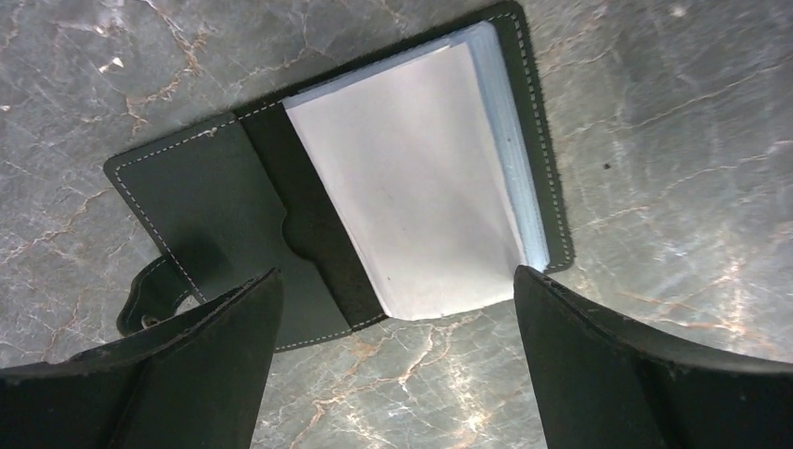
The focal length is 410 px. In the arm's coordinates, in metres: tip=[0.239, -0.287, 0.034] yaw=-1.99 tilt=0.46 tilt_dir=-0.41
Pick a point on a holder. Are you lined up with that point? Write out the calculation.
Holder: pixel (215, 207)
Going straight down, the gripper lands at: (397, 269)
Error right in the image ≈ -0.072 m
Error up in the image ≈ 0.019 m
Image right, in the arm's axes = (cos(yaw), sin(yaw)) = (cos(-1.99), sin(-1.99)) = (-0.407, -0.913)
Image up, in the arm's axes = (-sin(yaw), cos(yaw)) = (0.913, -0.407)
Move = error right × image right + error up × image up = -0.072 × (-0.407, -0.913) + 0.019 × (0.913, -0.407) = (0.047, 0.058) m
New position = tip + move = (0.239, -0.287) + (0.047, 0.058) = (0.286, -0.229) m
Distance to move = √(0.047² + 0.058²) = 0.075 m
Lined up (within 0.02 m)? 0.075 ≥ 0.02, so no
